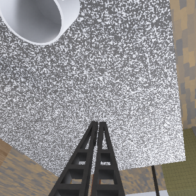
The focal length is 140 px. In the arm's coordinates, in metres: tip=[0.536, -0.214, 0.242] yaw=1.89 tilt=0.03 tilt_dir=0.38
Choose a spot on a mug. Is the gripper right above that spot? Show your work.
Mug: pixel (38, 6)
Where the gripper would land: (110, 33)
Error right in the image ≈ -0.123 m
Error up in the image ≈ 0.040 m
Image right, in the arm's axes = (cos(yaw), sin(yaw)) = (cos(1.89), sin(1.89)) = (-0.314, 0.949)
Image up, in the arm's axes = (-sin(yaw), cos(yaw)) = (-0.949, -0.314)
Move = error right × image right + error up × image up = -0.123 × (-0.314, 0.949) + 0.040 × (-0.949, -0.314) = (0.001, -0.129) m
Target = tip + move = (0.536, -0.214) + (0.001, -0.129) = (0.537, -0.343) m
Distance to move = √(0.001² + (-0.129)²) = 0.129 m
Lined up (within 0.02 m)? 0.129 ≥ 0.02, so no
